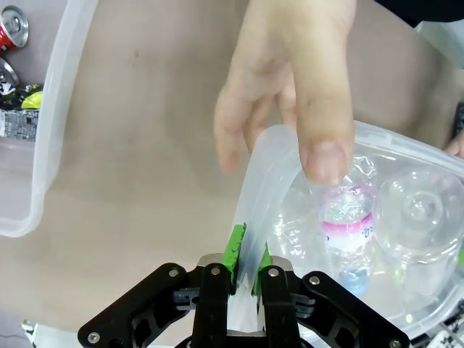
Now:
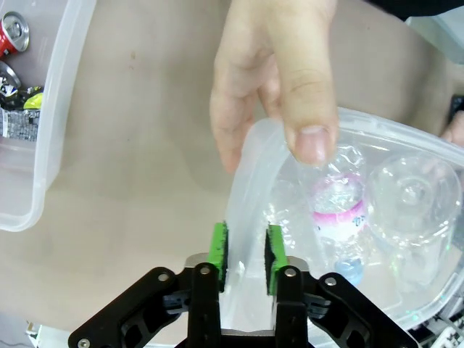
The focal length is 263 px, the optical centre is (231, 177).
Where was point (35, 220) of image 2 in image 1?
[34, 225]
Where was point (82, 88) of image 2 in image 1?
[83, 86]
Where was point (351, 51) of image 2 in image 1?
[361, 55]
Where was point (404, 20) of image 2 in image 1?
[414, 27]
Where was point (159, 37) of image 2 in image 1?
[165, 35]
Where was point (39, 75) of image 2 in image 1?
[38, 72]
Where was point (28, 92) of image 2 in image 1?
[26, 90]
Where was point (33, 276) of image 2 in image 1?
[31, 276]
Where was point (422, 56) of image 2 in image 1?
[431, 62]
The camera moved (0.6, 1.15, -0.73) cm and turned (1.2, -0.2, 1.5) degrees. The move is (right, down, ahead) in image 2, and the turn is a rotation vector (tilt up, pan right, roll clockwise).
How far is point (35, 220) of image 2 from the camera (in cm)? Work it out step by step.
Match in image 1: (34, 225)
Lens distortion: too large to triangulate
Estimated depth ≈ 17.8 cm
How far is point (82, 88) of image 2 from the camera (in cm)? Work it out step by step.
Match in image 1: (83, 86)
Lens distortion: too large to triangulate
Estimated depth ≈ 24.4 cm
